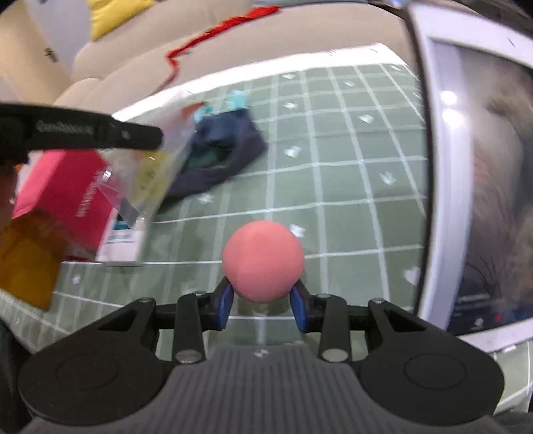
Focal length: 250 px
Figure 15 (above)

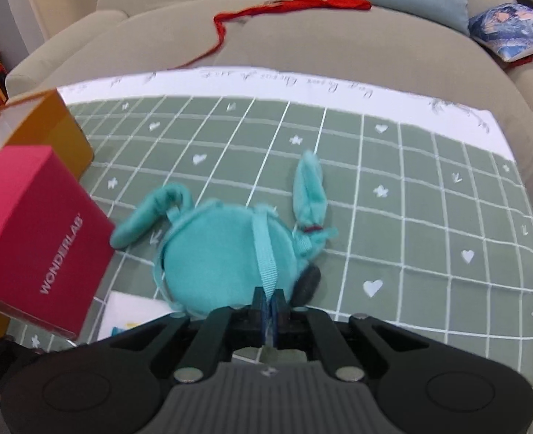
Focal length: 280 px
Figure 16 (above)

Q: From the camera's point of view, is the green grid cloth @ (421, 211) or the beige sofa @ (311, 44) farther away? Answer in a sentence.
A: I'd go with the beige sofa.
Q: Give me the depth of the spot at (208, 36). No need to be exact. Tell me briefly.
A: Somewhere near 20 inches.
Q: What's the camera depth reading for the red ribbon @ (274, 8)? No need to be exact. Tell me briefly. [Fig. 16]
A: Estimated at 21 inches.
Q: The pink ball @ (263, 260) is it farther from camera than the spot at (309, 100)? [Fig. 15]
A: Nope
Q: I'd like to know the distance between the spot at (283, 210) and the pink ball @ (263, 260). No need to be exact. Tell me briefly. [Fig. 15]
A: Around 4 inches.
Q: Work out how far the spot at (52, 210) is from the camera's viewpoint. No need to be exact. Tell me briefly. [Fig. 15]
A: About 7 inches.
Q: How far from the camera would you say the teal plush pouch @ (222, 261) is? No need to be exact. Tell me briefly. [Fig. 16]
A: About 7 inches.
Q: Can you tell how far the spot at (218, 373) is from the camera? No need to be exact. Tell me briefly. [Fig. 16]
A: 2 inches or so.
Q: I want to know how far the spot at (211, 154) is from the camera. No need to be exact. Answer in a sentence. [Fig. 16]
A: Its depth is about 11 inches.
